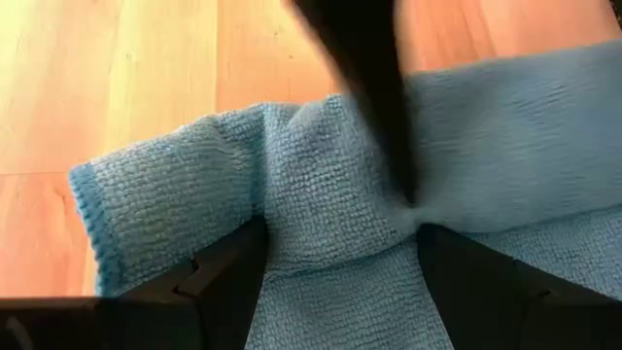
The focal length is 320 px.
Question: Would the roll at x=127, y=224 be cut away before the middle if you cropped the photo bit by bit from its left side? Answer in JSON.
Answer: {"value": "yes"}

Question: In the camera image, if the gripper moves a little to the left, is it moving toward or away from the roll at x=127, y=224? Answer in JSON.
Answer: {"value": "toward"}

